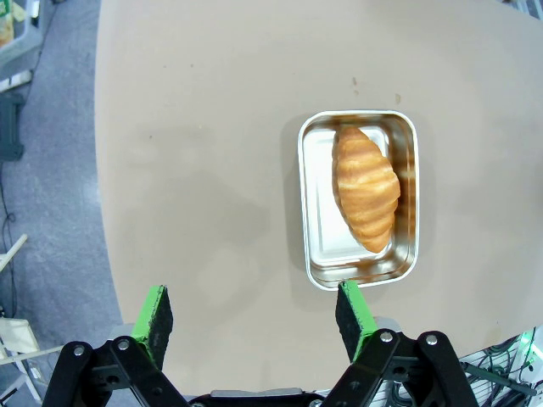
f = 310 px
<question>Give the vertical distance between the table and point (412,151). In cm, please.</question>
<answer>Approximately 3 centimeters</answer>
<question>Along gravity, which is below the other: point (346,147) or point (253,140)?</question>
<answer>Point (253,140)</answer>
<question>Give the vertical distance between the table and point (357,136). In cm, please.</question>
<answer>Approximately 3 centimeters</answer>
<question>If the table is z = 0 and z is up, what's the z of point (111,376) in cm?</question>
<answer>Approximately 27 centimeters</answer>
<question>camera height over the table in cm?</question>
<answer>Approximately 35 centimeters</answer>
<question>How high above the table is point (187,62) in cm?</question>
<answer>Approximately 0 centimeters</answer>
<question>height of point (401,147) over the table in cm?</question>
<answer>Approximately 2 centimeters</answer>
